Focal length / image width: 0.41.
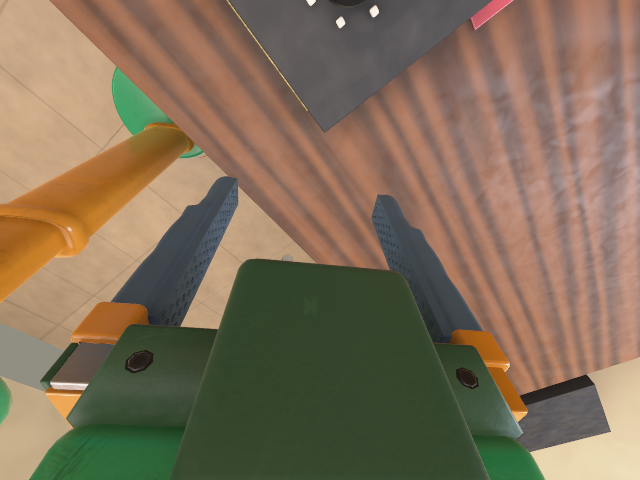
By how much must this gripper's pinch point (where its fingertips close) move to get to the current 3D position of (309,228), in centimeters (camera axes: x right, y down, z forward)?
(-1.1, 0.4, 31.9)

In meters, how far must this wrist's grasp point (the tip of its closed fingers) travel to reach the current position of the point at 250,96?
0.269

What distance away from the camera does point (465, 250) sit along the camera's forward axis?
20.75 inches

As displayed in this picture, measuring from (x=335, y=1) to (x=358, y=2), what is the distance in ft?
0.071

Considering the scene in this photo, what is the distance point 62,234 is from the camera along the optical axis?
0.490m

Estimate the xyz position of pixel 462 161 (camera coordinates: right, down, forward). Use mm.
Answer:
(217, -120, 426)

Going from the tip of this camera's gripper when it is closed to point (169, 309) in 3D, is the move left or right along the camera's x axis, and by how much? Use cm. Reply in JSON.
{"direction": "left", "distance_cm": 3.7}

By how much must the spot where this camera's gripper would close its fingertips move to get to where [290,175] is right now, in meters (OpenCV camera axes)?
(-0.038, -0.075, 0.262)

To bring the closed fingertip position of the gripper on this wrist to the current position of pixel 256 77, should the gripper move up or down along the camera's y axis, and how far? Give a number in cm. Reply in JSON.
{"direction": "up", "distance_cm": 18.0}

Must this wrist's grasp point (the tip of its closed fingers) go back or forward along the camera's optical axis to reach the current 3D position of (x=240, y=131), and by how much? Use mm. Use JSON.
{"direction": "forward", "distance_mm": 222}

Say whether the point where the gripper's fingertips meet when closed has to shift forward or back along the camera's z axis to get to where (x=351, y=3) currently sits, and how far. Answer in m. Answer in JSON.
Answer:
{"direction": "forward", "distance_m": 0.096}

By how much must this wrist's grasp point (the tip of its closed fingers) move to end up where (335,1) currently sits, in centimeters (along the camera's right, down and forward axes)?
(2.2, -20.0, 9.6)

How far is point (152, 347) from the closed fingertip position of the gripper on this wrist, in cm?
12.2

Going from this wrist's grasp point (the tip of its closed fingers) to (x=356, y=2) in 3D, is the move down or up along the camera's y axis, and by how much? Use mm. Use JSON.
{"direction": "up", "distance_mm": 198}

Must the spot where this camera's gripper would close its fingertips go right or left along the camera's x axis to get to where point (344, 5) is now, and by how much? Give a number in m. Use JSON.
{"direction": "right", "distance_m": 0.031}

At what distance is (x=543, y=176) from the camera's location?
445 millimetres

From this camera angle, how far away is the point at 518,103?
38.1 centimetres

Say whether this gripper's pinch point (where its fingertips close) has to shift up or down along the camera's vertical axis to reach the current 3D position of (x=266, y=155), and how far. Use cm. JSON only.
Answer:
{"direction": "up", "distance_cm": 9.9}
